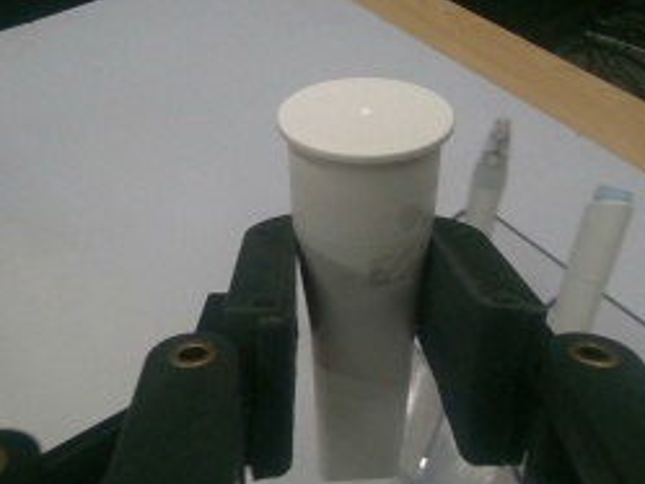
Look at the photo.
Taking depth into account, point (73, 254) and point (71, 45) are 0.238 m apart.
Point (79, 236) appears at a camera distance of 0.329 m.
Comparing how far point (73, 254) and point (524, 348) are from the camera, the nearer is point (524, 348).
